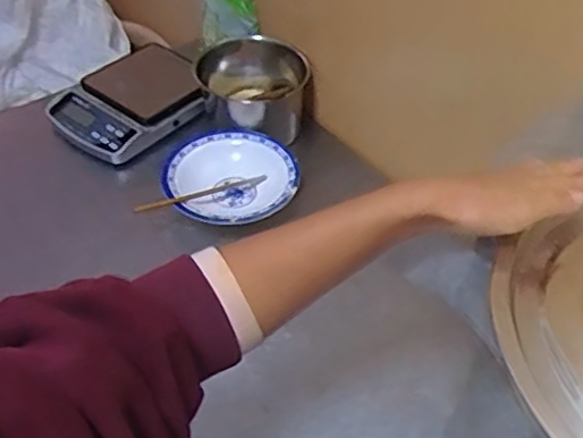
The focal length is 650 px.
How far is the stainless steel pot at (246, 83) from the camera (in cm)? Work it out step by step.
Opposite edges: (195, 75), (311, 75)
Real span ≈ 17.4 cm
Span in the image = 311 - 195 = 116 px
Depth = focal length × real span / span in the image = 650 × 17.4 / 116 = 97.5 cm
